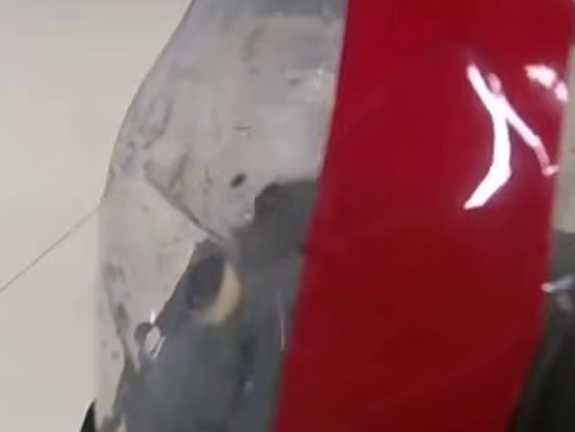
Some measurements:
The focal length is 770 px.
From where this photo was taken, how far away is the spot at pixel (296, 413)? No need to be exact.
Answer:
7 cm
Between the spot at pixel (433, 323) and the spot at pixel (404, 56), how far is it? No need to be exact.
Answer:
3 cm
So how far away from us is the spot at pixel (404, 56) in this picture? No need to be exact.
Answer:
9 cm
